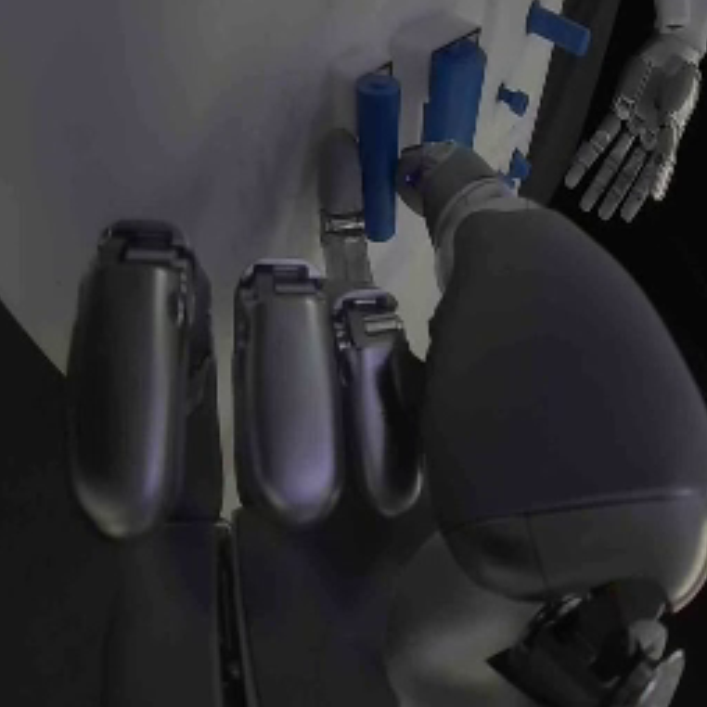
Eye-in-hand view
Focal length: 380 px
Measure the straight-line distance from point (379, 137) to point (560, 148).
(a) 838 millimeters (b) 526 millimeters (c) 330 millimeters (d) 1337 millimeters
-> (b)
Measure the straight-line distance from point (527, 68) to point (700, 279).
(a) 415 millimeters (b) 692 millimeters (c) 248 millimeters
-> (b)
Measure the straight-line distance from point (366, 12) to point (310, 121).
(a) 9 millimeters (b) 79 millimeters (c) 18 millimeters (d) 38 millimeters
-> (d)
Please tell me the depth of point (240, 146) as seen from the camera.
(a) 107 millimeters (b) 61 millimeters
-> (a)
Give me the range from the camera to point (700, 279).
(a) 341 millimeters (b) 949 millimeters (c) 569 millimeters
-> (c)
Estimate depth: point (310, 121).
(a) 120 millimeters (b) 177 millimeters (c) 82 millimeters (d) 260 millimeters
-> (a)
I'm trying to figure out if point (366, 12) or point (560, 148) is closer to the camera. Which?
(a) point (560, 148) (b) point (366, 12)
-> (b)
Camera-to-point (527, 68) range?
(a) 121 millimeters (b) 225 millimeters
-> (b)
